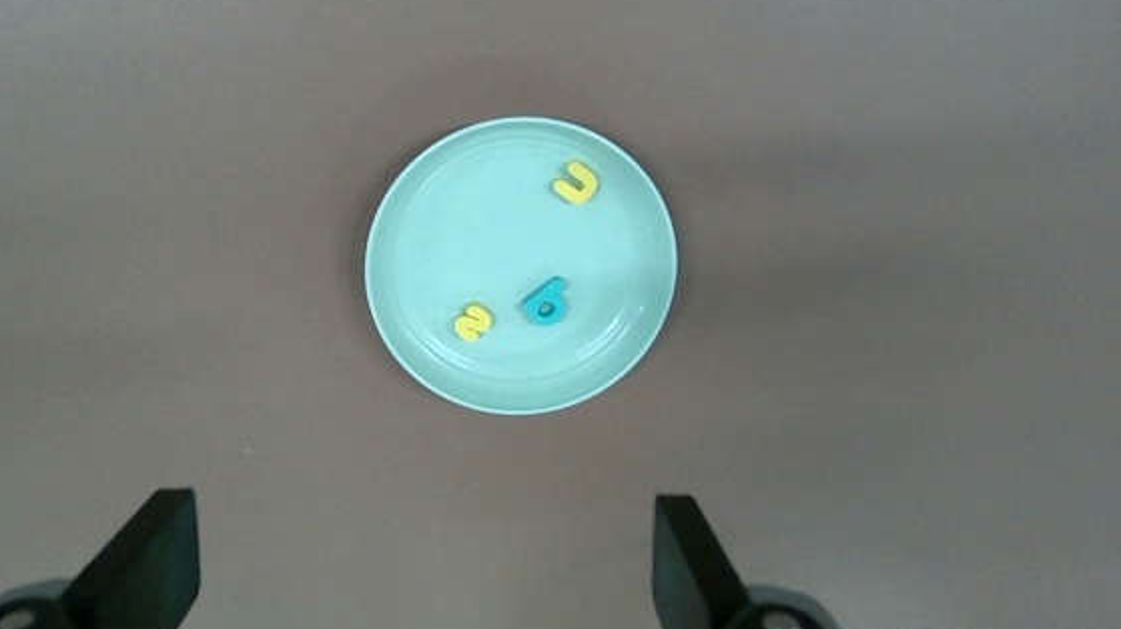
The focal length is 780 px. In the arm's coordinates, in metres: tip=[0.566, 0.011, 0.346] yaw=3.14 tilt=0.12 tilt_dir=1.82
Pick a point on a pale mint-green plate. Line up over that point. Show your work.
Pale mint-green plate: pixel (472, 227)
Spot straight below the gripper: (444, 198)
Offset right in the picture ≈ 0.017 m
Offset up in the picture ≈ -0.020 m
Picture right, in the arm's axes = (cos(yaw), sin(yaw)) = (cos(3.14), sin(3.14)) = (-1.000, 0.002)
Picture up, in the arm's axes = (-sin(yaw), cos(yaw)) = (-0.002, -1.000)
Move = offset right × picture right + offset up × picture up = 0.017 × (-1.000, 0.002) + (-0.020) × (-0.002, -1.000) = (-0.017, 0.020) m
Target = tip + move = (0.566, 0.011) + (-0.017, 0.020) = (0.549, 0.031) m
Length of the move = √((-0.017)² + 0.020²) = 0.026 m
Lined up already (within 0.02 m)? 0.026 ≥ 0.02, so no
